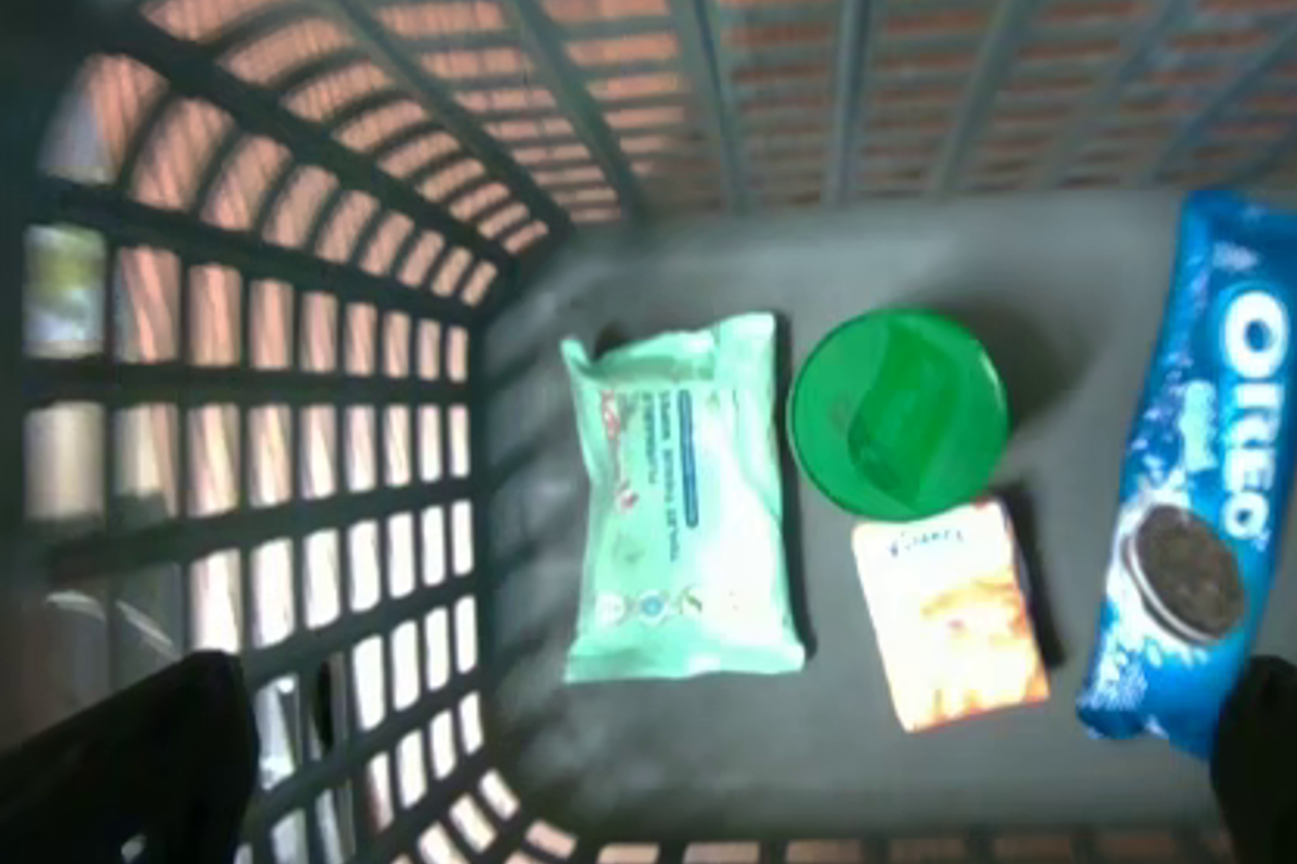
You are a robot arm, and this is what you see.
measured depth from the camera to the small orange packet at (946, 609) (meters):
0.354
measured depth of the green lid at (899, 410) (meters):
0.308
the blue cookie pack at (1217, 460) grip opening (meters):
0.058
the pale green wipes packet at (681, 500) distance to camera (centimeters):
36.8
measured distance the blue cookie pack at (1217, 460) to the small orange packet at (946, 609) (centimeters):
11.2
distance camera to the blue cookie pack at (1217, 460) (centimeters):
36.1
